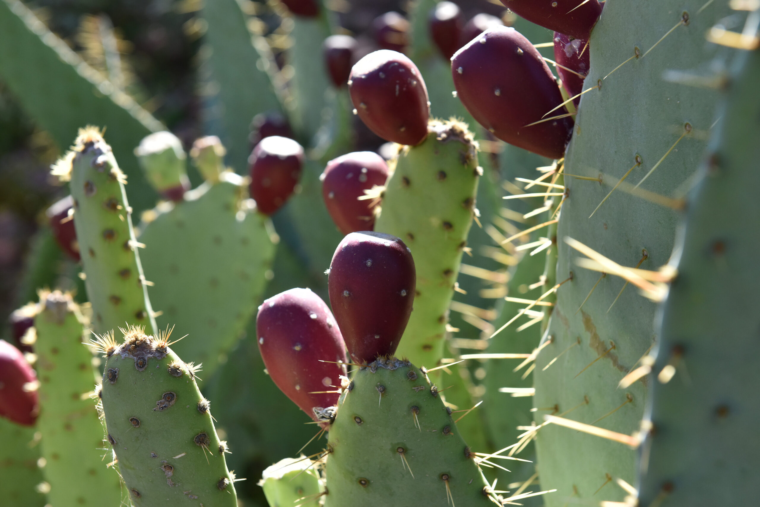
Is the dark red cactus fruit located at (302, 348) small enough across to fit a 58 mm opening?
yes

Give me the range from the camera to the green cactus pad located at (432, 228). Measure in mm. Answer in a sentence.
Seen from the camera, the green cactus pad located at (432, 228) lies at a depth of 500 mm.

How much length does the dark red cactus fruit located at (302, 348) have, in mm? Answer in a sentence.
Measured end to end, the dark red cactus fruit located at (302, 348) is approximately 59 mm.

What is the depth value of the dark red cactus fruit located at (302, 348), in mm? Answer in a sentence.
The dark red cactus fruit located at (302, 348) lies at roughly 430 mm from the camera.

